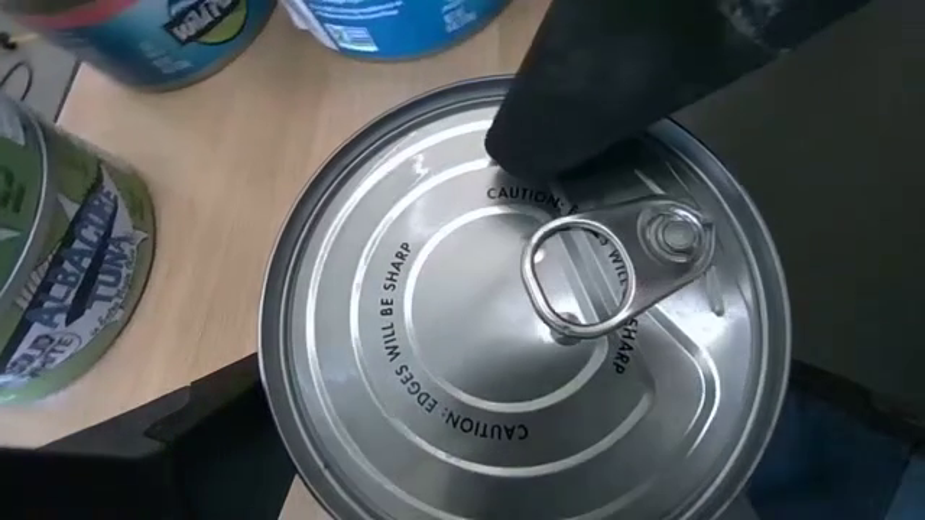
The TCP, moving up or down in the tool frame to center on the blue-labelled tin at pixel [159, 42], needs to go 7.1 centimetres up.
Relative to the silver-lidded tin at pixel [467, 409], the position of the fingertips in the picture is higher.
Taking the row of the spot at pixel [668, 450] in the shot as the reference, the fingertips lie above it.
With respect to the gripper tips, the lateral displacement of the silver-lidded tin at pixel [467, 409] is 1.0 centimetres to the left.
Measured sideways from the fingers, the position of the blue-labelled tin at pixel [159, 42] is 10.7 centimetres to the left.
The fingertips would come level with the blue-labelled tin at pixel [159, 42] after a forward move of 6.4 centimetres.
